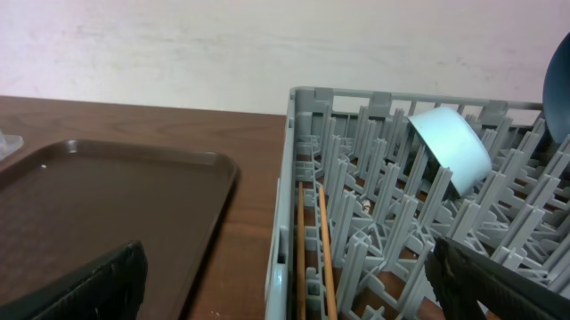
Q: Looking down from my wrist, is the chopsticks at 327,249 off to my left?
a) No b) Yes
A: a
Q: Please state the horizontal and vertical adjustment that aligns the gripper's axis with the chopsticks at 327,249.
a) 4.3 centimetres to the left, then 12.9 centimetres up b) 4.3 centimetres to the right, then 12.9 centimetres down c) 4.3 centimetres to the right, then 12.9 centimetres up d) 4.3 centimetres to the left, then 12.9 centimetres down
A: b
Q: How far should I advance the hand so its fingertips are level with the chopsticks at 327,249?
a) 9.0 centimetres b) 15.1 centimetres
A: b
